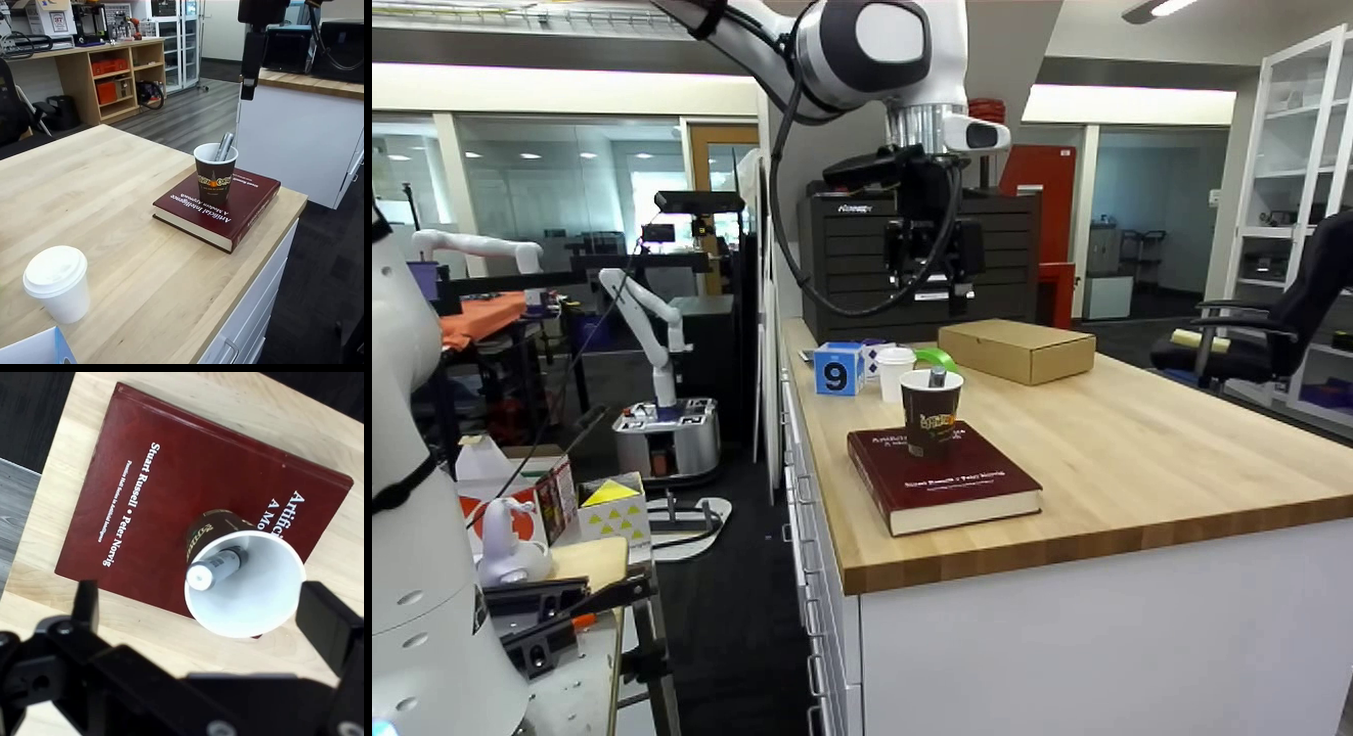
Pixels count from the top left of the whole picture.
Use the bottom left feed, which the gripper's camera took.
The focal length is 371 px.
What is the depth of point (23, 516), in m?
1.304
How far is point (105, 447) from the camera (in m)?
0.341
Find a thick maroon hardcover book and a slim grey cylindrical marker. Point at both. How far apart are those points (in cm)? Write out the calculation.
Thick maroon hardcover book: pixel (193, 483), depth ≈ 35.3 cm
Slim grey cylindrical marker: pixel (221, 567), depth ≈ 26.2 cm
Difference in the image plane ≈ 7.7 cm
Depth difference = 35.3 − 26.2 = 9.1 cm
Total distance = √(difference in the image plane² + depth difference²) = √(7.7² + 9.1²) = 11.9 cm
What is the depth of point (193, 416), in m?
0.331
